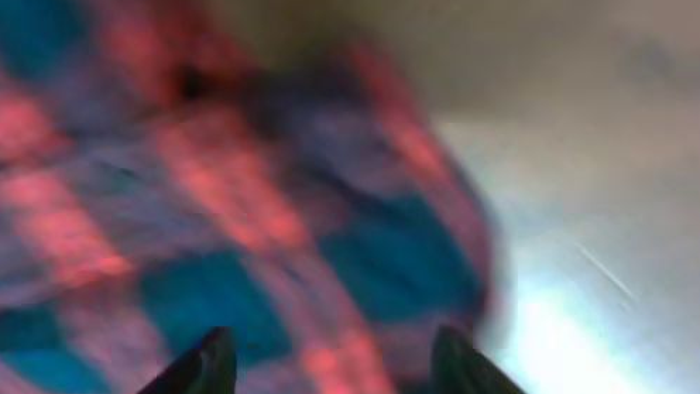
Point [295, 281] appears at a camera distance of 18 centimeters.
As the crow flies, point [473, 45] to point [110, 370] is 20 centimeters.
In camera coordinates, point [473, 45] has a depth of 15 centimeters.
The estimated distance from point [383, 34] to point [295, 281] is 10 centimeters.
